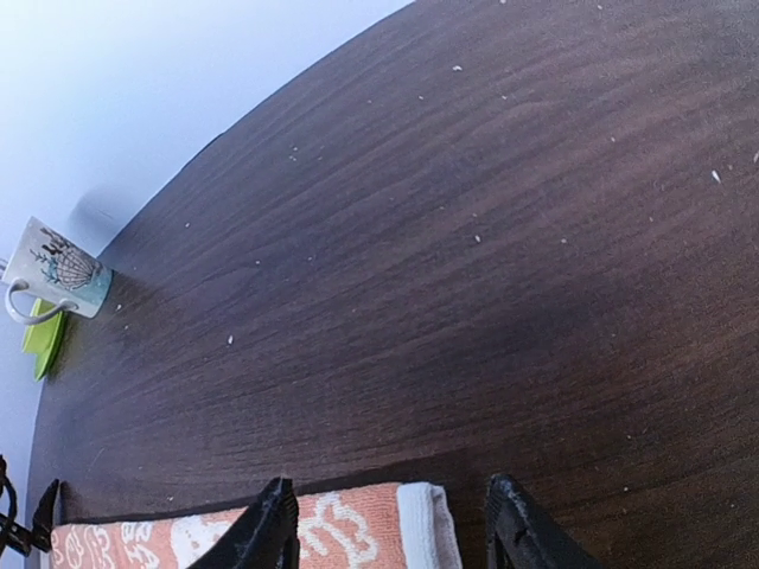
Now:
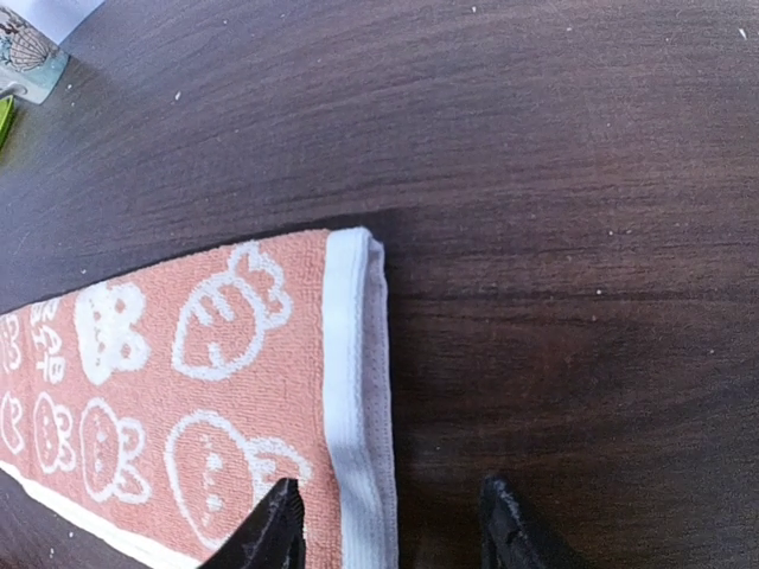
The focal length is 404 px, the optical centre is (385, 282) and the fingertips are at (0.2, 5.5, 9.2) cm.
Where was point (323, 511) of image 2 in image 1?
out of view
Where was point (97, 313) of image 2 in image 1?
[195, 543]
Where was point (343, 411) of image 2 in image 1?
out of view
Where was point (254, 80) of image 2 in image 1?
[298, 330]
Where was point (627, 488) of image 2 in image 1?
out of view
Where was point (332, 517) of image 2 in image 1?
out of view
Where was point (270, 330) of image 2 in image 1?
[362, 563]
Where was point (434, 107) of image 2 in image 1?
[463, 353]
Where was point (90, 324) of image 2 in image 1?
[189, 550]
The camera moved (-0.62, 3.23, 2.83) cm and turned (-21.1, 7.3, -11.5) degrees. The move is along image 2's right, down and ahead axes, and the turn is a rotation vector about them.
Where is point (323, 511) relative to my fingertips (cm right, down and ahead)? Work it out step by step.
Same point in image 1: out of view, so can't triangulate
Depth ≈ 9.9 cm
Right of the camera ≈ -1.7 cm
Down from the camera ≈ 6.4 cm
Offset = (right, down, depth) − fingertips = (-1.7, 6.4, 9.9) − (0.2, 5.5, 9.2) = (-1.9, 0.9, 0.7) cm
Is that point where the fingertips would close? maybe
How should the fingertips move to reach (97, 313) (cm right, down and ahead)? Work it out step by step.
Same point in image 1: (195, 543)
Lens distortion: large, but it has little effect on this depth
Without the rotation = (195, 543) rotated by (21.1, -7.3, 11.5) degrees = (127, 335)
Shift in x = 127 − 97 = 30 px
Pixels from centre = 127 − 385 = -258 px
Depth = (focal length × move right − pixels from centre × move ahead) / shift = (404 × (-0.62) − (-258) × 2.83) / 30 = (-250.48 − (-730.14)) / 30 = 479.66 / 30 = 16.0 cm
Right of the camera ≈ -13.9 cm
Down from the camera ≈ 1.5 cm
Offset = (right, down, depth) − fingertips = (-13.9, 1.5, 16.0) − (0.2, 5.5, 9.2) = (-14.1, -4.0, 6.8) cm
Is that point where the fingertips would close? no
